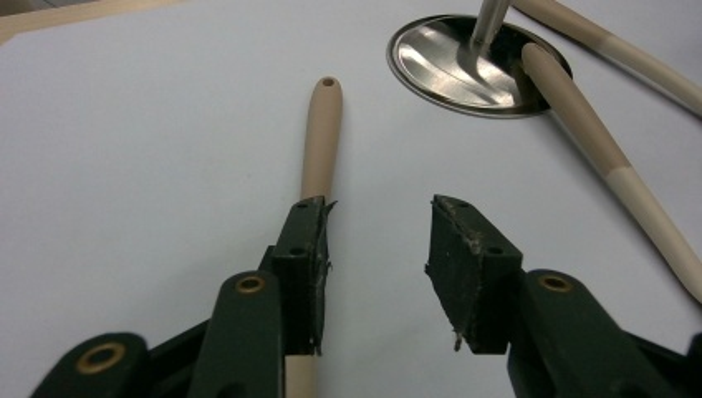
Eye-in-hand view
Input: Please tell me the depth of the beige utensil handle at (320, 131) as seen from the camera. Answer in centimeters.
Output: 21.6 cm.
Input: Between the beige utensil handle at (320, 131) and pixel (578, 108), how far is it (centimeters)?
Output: 16.0 cm.
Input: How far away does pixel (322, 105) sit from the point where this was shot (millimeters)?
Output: 229 mm.
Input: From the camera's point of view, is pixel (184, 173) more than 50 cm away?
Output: Nope.
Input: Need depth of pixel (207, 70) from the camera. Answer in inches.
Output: 10.7 in.
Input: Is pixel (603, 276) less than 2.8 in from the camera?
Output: Nope.
